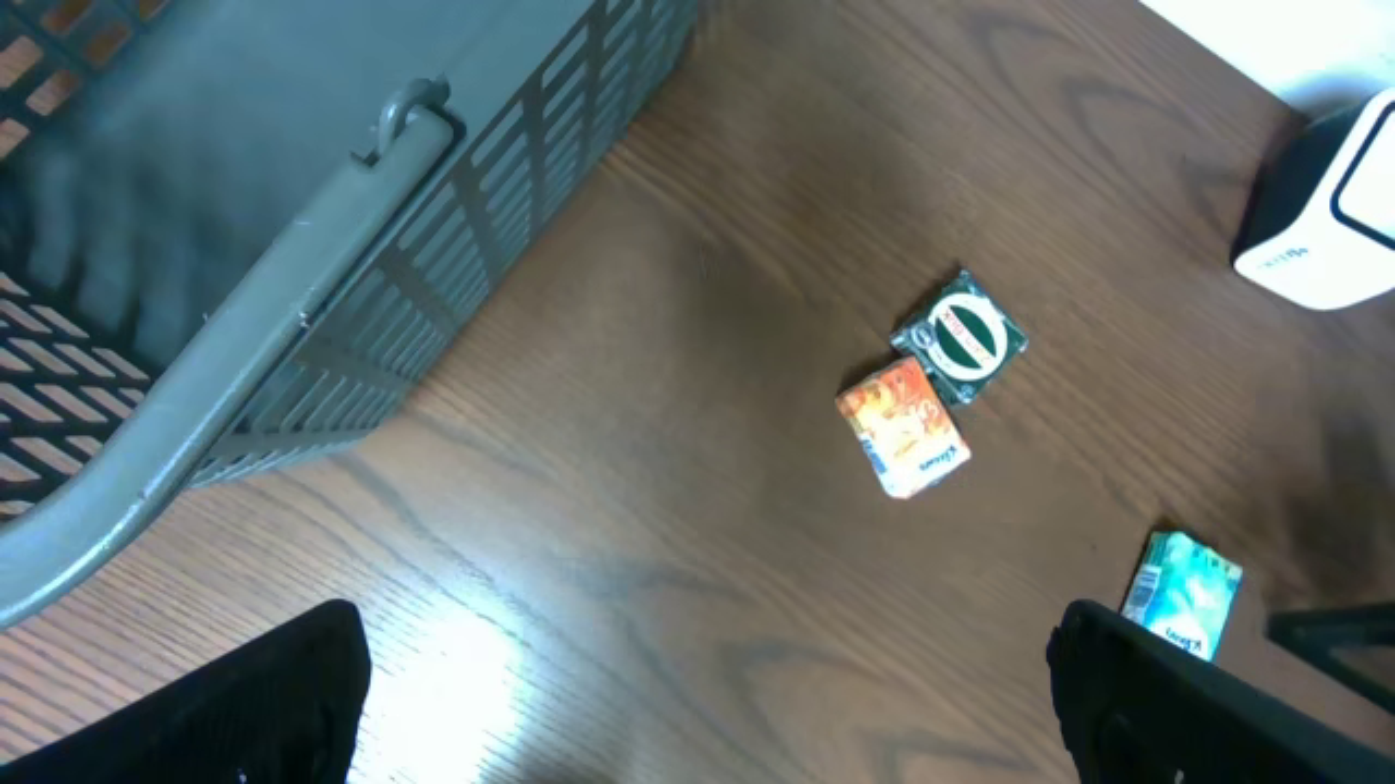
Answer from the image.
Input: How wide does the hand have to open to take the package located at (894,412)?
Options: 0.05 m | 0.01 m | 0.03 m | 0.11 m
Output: 0.05 m
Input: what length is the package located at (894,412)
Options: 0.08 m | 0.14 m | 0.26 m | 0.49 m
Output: 0.08 m
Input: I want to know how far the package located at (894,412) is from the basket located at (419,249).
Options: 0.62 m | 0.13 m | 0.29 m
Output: 0.29 m
